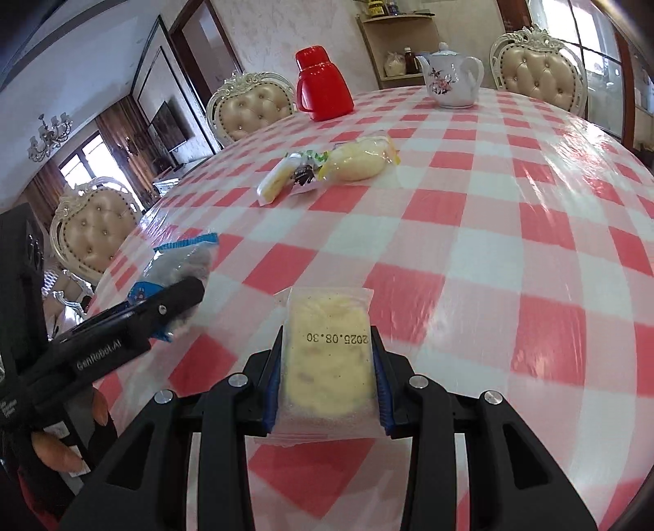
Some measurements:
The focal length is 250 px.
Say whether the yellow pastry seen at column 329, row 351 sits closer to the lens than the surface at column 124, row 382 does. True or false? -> True
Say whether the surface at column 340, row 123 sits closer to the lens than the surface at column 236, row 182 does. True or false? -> False
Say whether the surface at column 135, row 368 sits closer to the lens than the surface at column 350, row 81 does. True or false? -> True
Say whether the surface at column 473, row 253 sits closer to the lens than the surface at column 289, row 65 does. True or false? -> True
